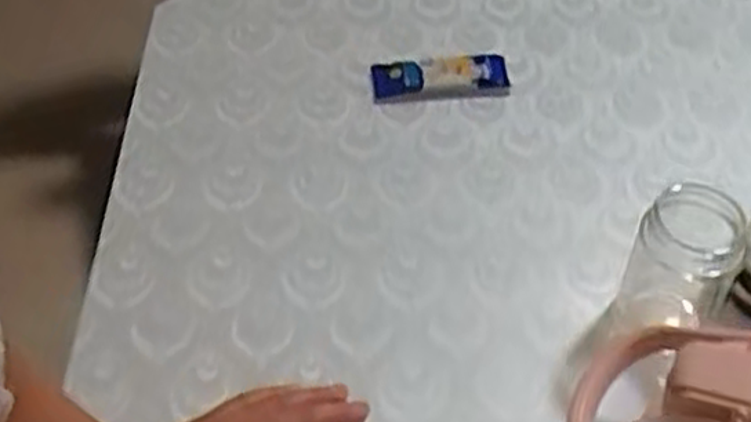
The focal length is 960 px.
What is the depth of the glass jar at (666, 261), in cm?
66.7
